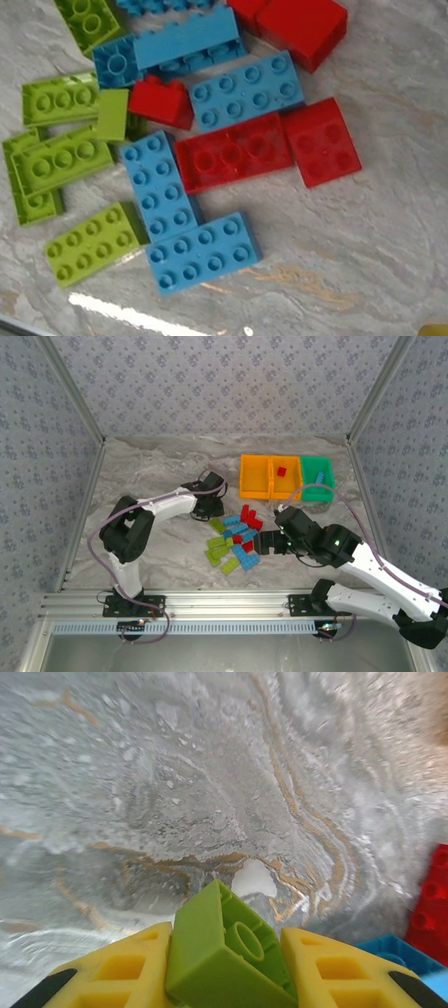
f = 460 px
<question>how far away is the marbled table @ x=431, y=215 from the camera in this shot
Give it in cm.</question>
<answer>25.9 cm</answer>
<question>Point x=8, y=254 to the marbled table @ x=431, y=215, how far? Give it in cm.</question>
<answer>28.0 cm</answer>
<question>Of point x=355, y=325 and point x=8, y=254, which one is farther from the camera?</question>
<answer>point x=8, y=254</answer>
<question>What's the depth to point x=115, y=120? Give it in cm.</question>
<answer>27.4 cm</answer>
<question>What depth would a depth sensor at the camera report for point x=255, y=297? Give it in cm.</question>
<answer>27.6 cm</answer>
